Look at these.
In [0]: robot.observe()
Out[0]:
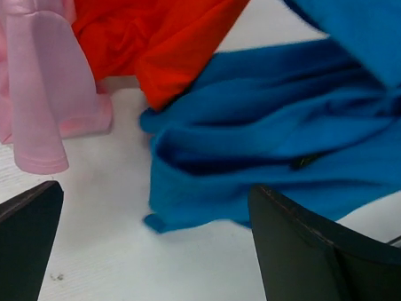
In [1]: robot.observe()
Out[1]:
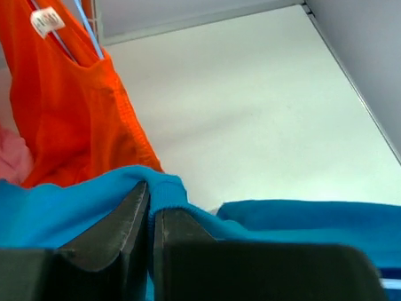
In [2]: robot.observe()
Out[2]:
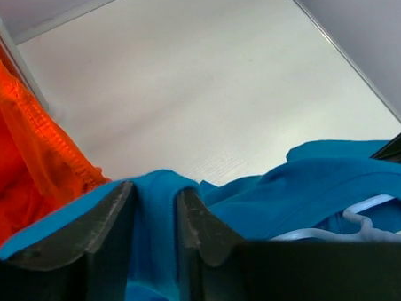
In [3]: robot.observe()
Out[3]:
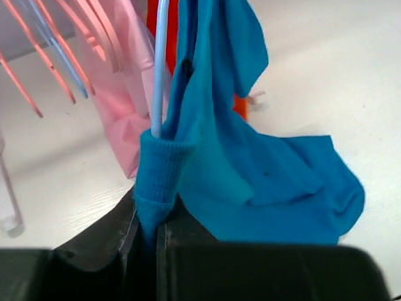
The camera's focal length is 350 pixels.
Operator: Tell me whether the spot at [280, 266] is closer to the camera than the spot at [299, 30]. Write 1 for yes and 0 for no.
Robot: 1
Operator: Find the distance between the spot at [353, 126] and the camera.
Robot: Roughly 64.1 centimetres.
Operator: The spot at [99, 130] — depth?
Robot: Roughly 65.3 centimetres.
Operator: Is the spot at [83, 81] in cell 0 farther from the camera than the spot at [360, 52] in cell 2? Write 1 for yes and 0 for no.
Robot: 0
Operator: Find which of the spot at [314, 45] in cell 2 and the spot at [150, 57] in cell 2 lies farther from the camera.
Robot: The spot at [314, 45] in cell 2.
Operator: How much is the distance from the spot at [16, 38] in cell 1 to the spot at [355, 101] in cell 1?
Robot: Roughly 69.9 centimetres.
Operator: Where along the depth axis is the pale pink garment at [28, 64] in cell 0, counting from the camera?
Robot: Roughly 20.7 centimetres.
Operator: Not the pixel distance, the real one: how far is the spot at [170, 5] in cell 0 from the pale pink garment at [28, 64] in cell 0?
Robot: Roughly 24.2 centimetres.
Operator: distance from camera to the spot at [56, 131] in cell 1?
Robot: Roughly 53.0 centimetres.
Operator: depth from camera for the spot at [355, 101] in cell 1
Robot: Roughly 80.8 centimetres.
